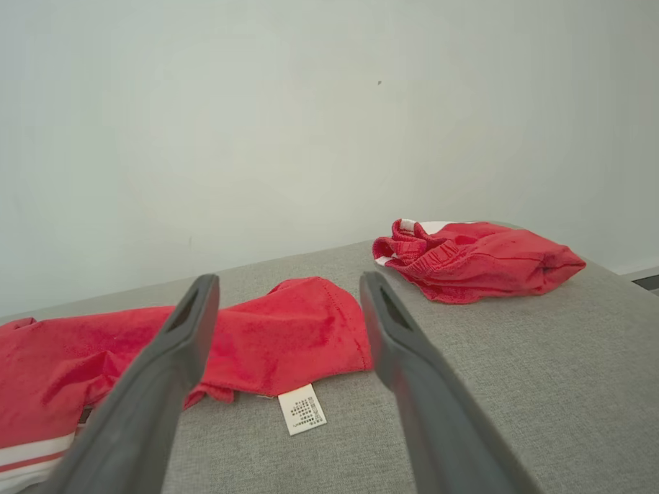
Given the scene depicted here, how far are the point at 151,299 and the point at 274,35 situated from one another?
438 millimetres

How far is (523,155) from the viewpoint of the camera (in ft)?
2.21

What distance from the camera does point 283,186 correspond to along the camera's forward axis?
635mm

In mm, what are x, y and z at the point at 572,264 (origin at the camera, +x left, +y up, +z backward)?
(-219, -16, -332)

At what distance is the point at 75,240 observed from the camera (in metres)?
0.61

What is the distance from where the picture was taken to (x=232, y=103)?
58.1cm

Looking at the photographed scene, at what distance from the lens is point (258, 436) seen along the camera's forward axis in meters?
0.22

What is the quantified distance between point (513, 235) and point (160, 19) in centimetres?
57.4

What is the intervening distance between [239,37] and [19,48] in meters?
0.34

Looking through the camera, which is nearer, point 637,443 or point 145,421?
point 145,421

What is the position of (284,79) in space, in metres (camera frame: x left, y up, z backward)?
(0.074, 0.268, -0.582)

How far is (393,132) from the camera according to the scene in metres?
0.63

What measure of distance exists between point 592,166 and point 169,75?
76.8 centimetres

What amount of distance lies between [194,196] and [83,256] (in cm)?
24.3

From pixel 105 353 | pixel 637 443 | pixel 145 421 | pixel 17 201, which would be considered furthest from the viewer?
pixel 17 201

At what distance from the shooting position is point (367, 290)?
0.10 metres

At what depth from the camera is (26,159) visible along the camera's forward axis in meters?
0.56

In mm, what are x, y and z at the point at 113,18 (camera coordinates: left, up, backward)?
(325, 346, -523)

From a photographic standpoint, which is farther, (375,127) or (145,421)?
(375,127)

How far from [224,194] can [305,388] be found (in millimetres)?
455

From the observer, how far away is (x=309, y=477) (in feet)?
0.65

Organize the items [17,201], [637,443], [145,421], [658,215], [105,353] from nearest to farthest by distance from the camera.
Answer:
[145,421]
[637,443]
[105,353]
[17,201]
[658,215]
